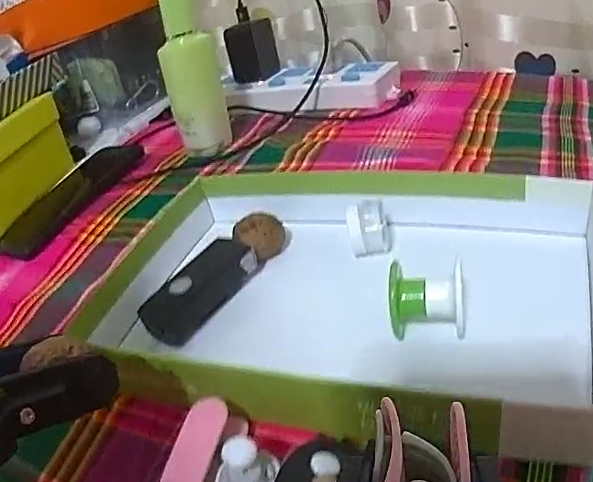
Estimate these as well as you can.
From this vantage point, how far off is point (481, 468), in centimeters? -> 9.3 cm, roughly.
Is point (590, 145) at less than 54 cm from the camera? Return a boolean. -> true
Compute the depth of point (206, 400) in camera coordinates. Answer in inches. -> Somewhere near 7.5 in.
